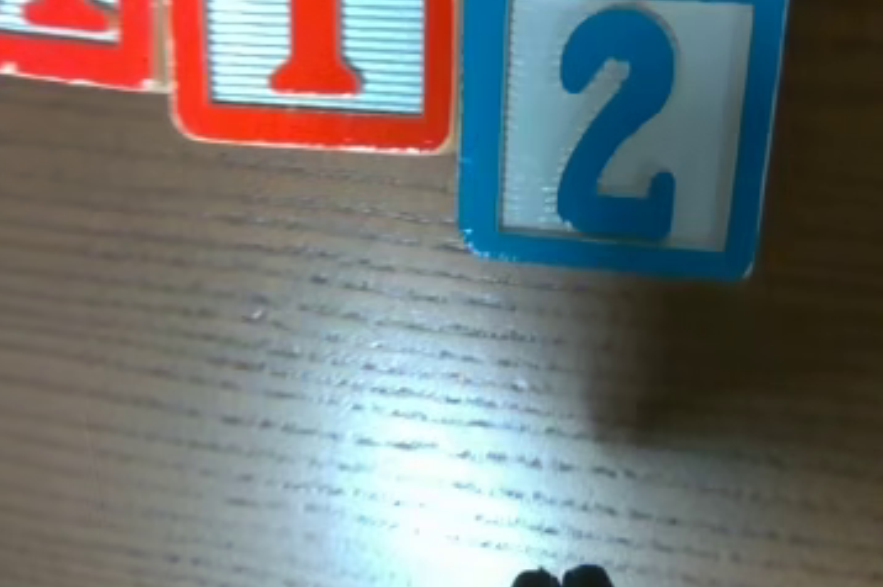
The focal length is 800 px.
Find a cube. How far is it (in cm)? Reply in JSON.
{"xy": [620, 35], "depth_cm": 7.3}
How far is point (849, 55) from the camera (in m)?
0.099
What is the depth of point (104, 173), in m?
0.117
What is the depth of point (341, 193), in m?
0.113
